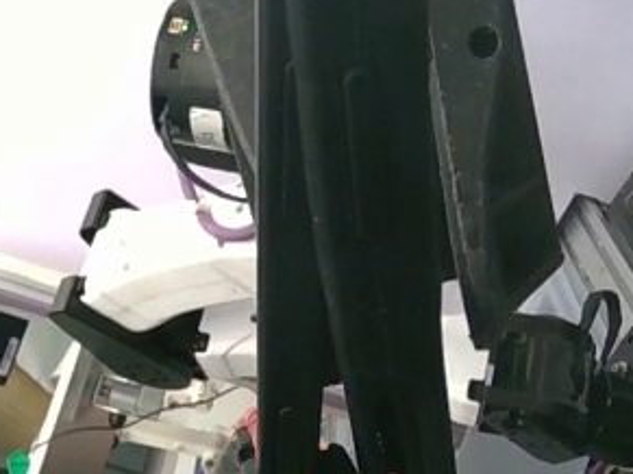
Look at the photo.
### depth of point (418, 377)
About 10.6 centimetres

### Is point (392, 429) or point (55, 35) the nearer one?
Point (392, 429)

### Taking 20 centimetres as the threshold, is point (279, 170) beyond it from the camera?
No

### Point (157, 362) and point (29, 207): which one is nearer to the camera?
Point (157, 362)

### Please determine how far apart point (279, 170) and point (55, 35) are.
About 71.6 centimetres

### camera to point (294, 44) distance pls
About 8.8 centimetres

